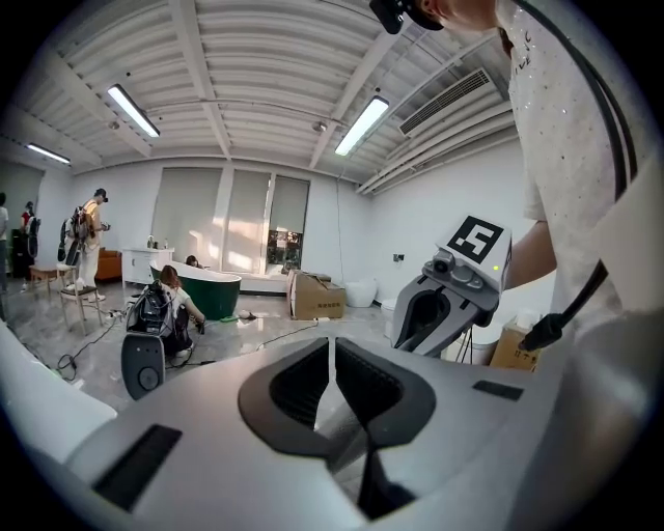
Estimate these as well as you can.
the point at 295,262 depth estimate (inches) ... 133.9
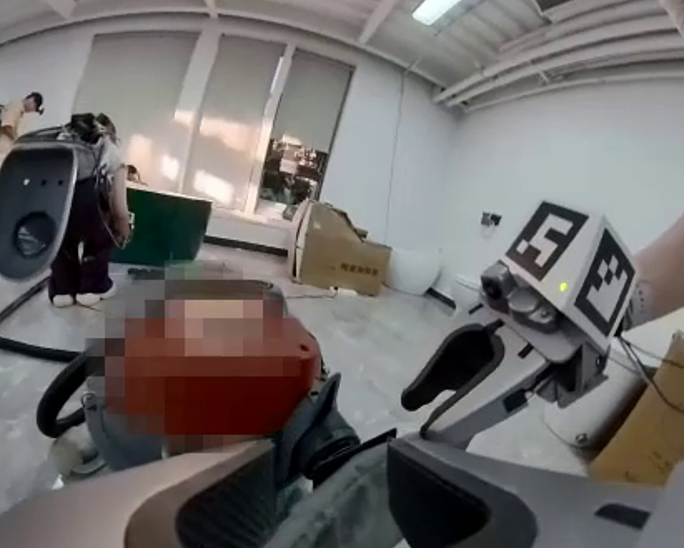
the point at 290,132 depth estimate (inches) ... 115.4
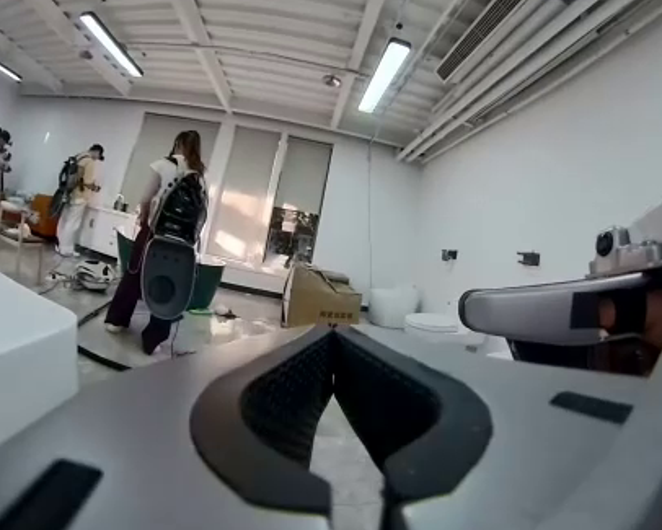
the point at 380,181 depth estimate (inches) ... 148.5
